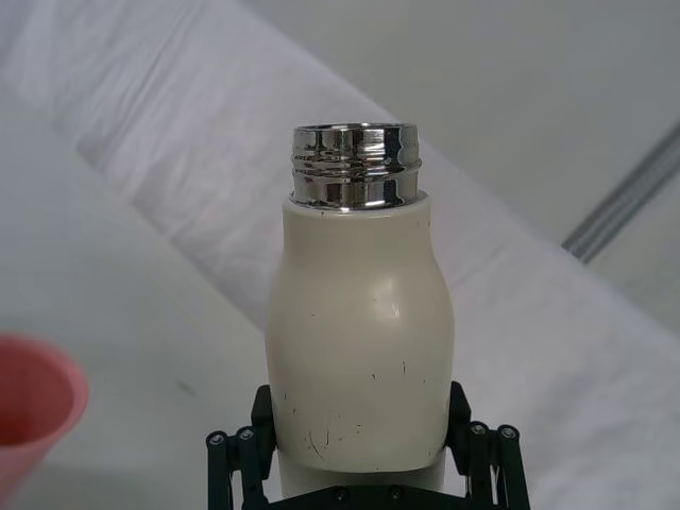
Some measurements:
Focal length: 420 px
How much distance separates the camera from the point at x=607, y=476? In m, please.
I'd say 0.477 meters.
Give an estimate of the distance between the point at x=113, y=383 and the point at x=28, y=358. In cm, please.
roughly 12.2 centimeters
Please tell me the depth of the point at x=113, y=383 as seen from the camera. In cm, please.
The depth is 33.1 centimeters.
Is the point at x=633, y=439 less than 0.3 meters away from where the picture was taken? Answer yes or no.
no
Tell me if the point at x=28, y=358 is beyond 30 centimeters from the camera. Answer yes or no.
no
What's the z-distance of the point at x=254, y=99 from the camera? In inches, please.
The camera is 23.2 inches from the point at x=254, y=99.
